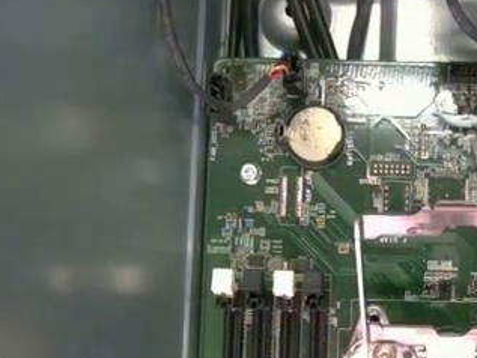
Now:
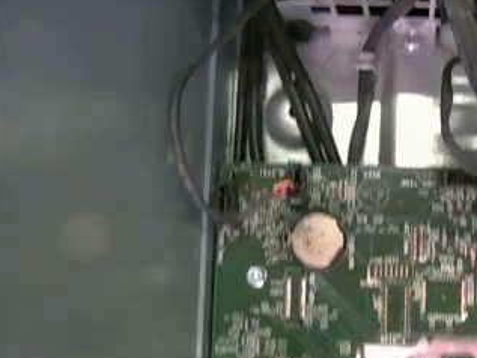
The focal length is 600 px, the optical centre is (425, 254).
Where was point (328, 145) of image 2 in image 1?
[326, 43]
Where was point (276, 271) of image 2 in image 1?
[271, 168]
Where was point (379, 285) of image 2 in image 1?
[379, 182]
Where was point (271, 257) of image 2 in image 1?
[266, 154]
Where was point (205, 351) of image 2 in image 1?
[196, 251]
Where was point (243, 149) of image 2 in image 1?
[237, 49]
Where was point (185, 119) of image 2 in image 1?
out of view
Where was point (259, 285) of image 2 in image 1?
[253, 182]
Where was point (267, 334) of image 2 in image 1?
[261, 234]
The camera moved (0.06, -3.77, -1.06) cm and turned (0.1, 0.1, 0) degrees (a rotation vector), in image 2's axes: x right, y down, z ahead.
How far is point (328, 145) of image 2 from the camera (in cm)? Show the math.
Match in image 1: (326, 43)
Lens distortion: small
With the camera's turn undone = (326, 43) rotated by (-0.1, -0.1, 0) degrees = (325, 44)
Parallax in y = 44 − 145 = -101 px
Pixels from centre = 44 − 254 = -210 px
Depth = (focal length × move down − pixels from centre × move ahead) / parallax = (600 × (-3.77) − (-210) × (-1.06)) / (-101) = (-2262 − 222.6) / (-101) = -2484.6 / (-101) = 24.6 cm
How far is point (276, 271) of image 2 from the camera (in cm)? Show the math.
Match in image 1: (271, 168)
Lens distortion: small
With the camera's turn undone = (271, 168) rotated by (-0.1, -0.1, 0) degrees = (270, 169)
Parallax in y = 169 − 271 = -102 px
Pixels from centre = 169 − 254 = -85 px
Depth = (focal length × move down − pixels from centre × move ahead) / parallax = (600 × (-3.77) − (-85) × (-1.06)) / (-102) = (-2262 − 90.1) / (-102) = -2352.1 / (-102) = 23.1 cm
